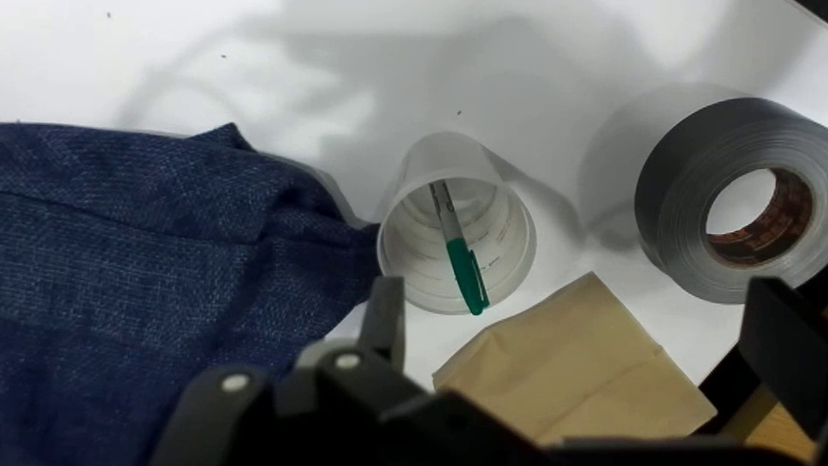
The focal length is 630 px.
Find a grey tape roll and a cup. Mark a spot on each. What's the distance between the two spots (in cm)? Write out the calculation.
Grey tape roll: at (671, 202), depth ~ 43.1 cm
Cup: at (449, 155), depth ~ 38.0 cm
Offset in the image plane ~ 15.4 cm
Depth offset = 43.1 - 38.0 = 5.1 cm
Straight-line distance = sqrt(offset in the image plane**2 + depth offset**2) = sqrt(15.4**2 + 5.1**2) = 16.2 cm
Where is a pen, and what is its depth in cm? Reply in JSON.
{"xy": [467, 271], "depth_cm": 38.8}
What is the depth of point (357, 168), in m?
0.45
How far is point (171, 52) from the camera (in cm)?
40.5
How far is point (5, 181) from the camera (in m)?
0.39
